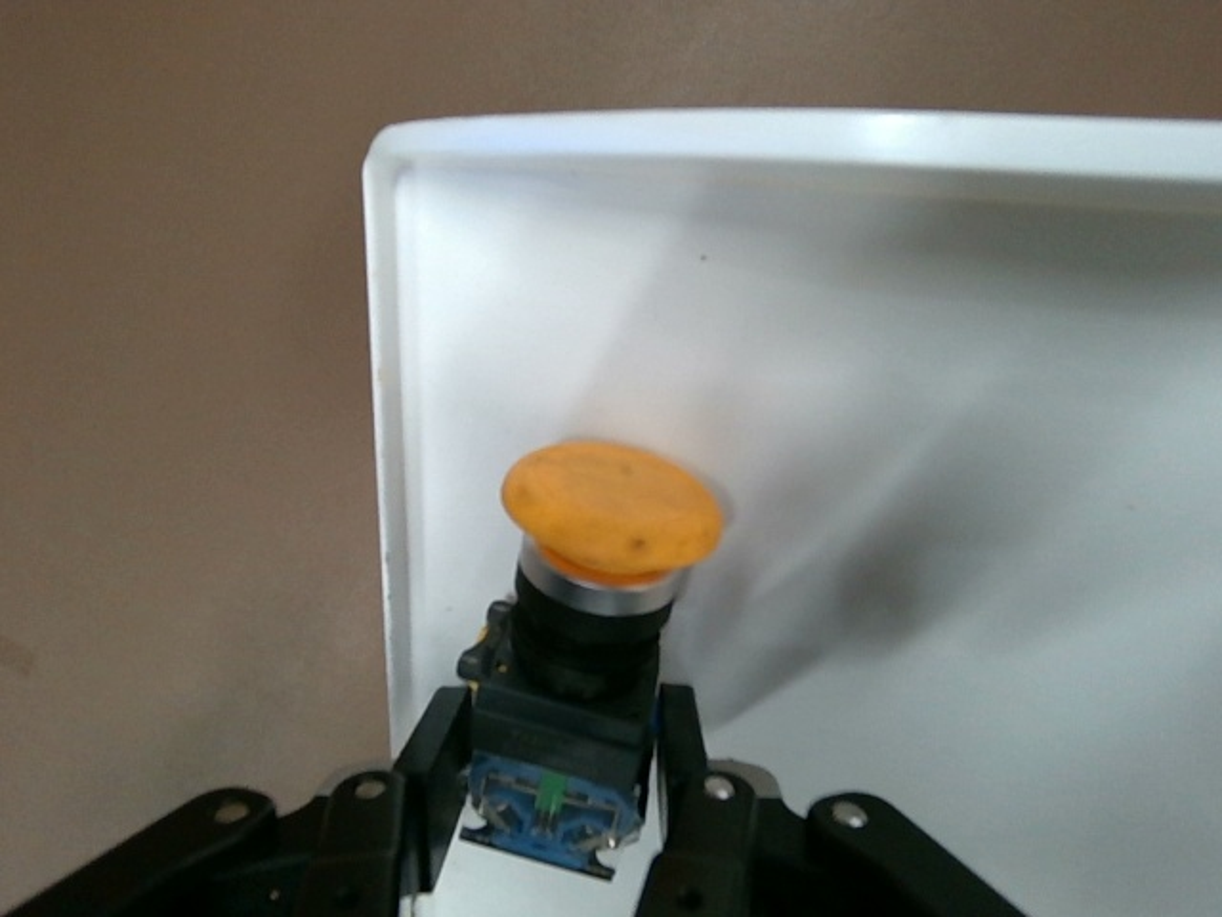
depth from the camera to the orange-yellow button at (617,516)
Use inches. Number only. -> 5.1
